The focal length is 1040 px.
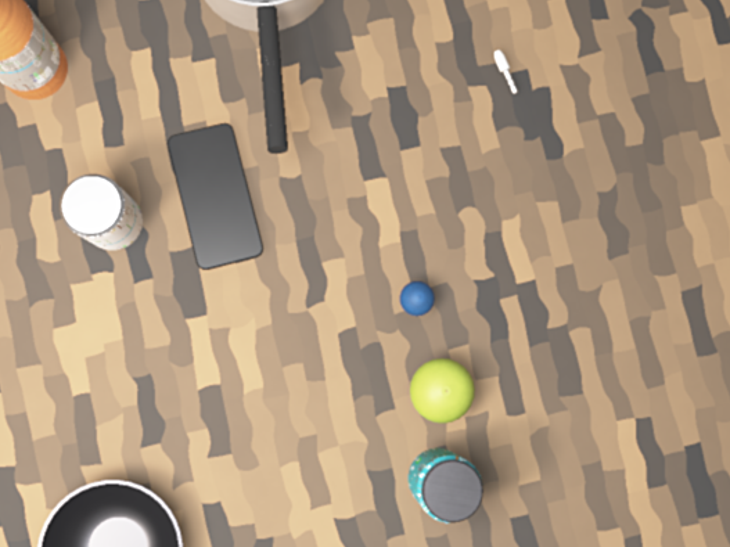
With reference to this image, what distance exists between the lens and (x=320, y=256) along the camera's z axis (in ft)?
3.934

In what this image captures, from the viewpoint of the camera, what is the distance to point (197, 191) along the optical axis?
1.191 m

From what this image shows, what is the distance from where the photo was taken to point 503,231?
1212mm

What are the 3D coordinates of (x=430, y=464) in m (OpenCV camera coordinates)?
(0.066, 0.194, 1.066)

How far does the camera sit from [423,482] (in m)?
1.048

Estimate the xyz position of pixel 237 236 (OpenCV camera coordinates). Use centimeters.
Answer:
(-14.5, -4.3, 118.9)

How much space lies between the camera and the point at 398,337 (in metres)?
1.195

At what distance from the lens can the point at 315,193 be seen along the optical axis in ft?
3.957

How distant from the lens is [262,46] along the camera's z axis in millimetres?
1117

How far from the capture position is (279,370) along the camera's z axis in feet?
3.886

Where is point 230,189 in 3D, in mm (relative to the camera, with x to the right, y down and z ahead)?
(-154, -97, 1193)

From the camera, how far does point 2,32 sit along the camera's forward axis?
1.005m

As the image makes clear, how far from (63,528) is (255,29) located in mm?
599

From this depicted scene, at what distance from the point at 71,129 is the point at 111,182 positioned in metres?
0.162
